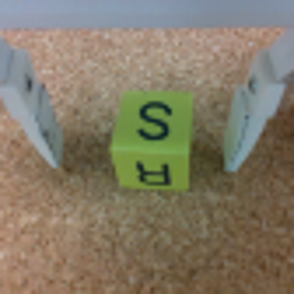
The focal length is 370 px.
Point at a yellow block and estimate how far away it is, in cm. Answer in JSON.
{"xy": [155, 141], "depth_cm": 15.6}
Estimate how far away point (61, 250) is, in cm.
16.8
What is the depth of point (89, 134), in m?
0.204
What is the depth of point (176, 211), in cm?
17.5
